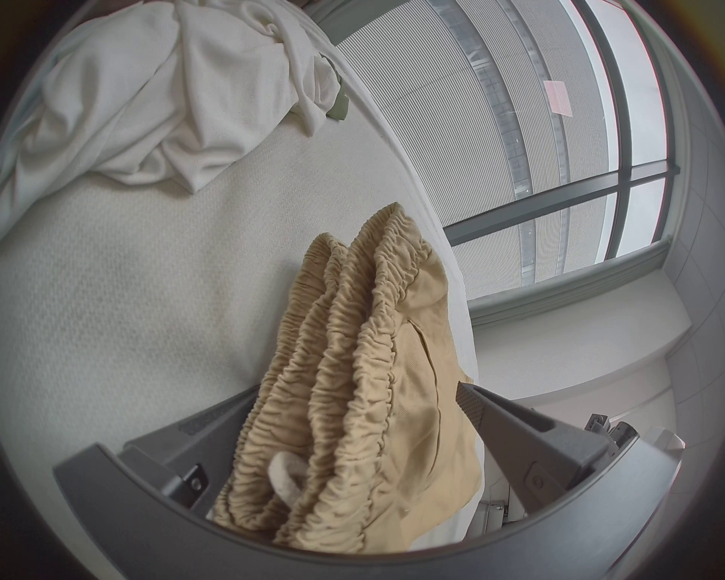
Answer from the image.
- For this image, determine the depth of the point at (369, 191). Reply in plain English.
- Looking through the camera, the point at (369, 191) is about 8.4 inches away.
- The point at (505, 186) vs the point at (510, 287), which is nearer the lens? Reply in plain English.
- Between the point at (505, 186) and the point at (510, 287), the one closer to the camera is the point at (505, 186).
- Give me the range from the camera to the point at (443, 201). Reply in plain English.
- Relative to the camera, the point at (443, 201) sits at a depth of 45.1 inches.
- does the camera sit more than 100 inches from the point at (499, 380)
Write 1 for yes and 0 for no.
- 0
